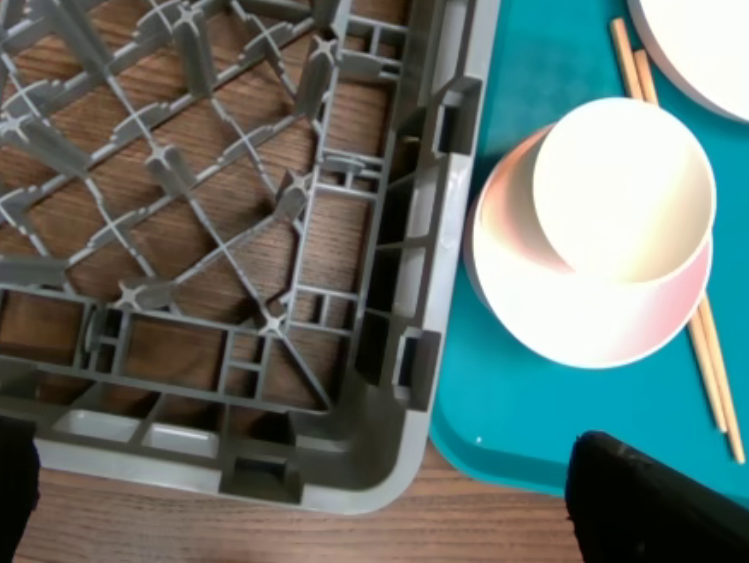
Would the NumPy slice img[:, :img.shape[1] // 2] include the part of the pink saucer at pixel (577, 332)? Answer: no
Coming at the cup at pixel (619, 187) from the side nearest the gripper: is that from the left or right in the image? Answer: left
